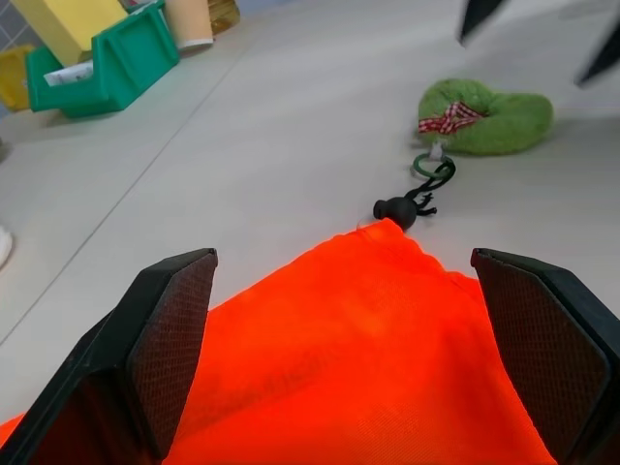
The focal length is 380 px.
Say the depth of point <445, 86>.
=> 23cm
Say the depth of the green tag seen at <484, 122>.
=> 20cm
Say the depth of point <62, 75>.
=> 43cm
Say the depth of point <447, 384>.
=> 11cm
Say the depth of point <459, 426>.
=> 10cm
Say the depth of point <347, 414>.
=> 12cm
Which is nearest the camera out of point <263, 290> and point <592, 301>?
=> point <592, 301>
